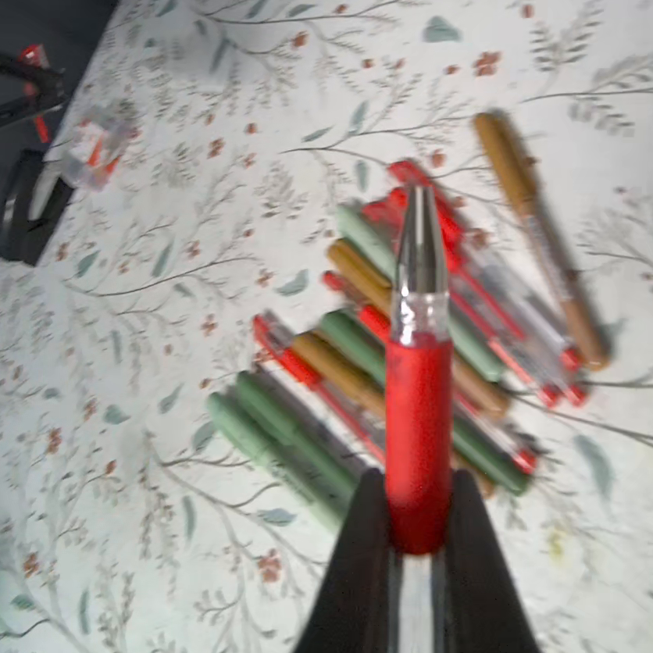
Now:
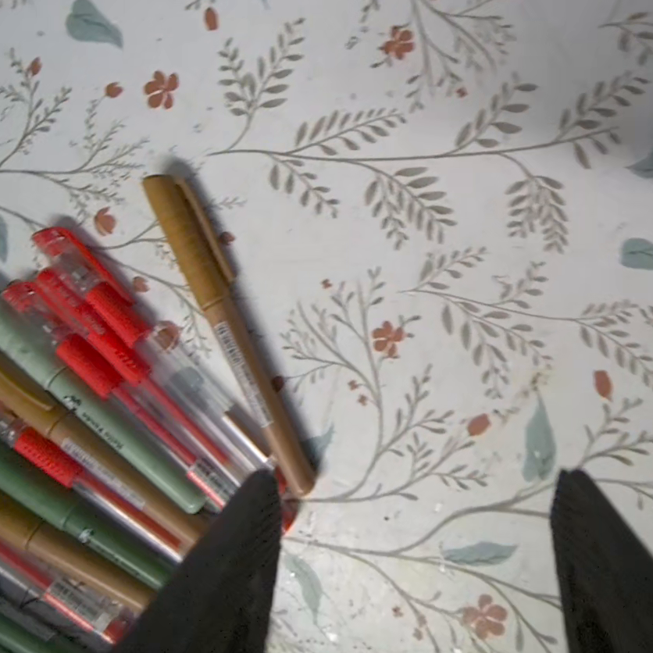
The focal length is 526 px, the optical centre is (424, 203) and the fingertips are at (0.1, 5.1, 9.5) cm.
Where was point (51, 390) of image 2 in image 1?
[390, 274]
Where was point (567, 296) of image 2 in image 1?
out of view
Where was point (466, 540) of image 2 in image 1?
out of view
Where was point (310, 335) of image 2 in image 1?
[604, 234]
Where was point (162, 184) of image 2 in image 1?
[486, 119]
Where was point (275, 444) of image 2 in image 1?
[570, 326]
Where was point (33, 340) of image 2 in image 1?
[382, 236]
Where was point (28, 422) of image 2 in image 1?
[371, 298]
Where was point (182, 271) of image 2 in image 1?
[499, 186]
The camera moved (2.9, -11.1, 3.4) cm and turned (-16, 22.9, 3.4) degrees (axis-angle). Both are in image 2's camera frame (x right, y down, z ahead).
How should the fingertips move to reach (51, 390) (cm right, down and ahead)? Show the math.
Match in image 1: (390, 274)
Lens distortion: small
Corrected for the turn = (390, 274) rotated by (16, -22.9, -3.4) degrees = (159, 133)
Disparity in y = 133 − 390 = -257 px
Pixels from centre = 133 − 203 = -70 px
Depth = (focal length × move down − pixels from centre × move ahead) / disparity = (526 × (-11.1) − (-70) × 3.4) / (-257) = (-5838.6 − (-238)) / (-257) = -5600.6 / (-257) = 21.8 cm
Right of the camera ≈ -15.4 cm
Down from the camera ≈ 7.3 cm
Offset = (right, down, depth) − fingertips = (-15.4, 7.3, 21.8) − (0.1, 5.1, 9.5) = (-15.5, 2.2, 12.3) cm
Is that point where the fingertips would close? no
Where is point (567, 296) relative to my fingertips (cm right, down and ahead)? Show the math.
Match in image 1: out of view, so can't triangulate
Depth by eye ≈ 20.5 cm
Right of the camera ≈ 5.6 cm
Down from the camera ≈ 3.4 cm
Offset = (right, down, depth) − fingertips = (5.6, 3.4, 20.5) − (0.1, 5.1, 9.5) = (5.5, -1.7, 11.0) cm
Is that point where the fingertips would close? no
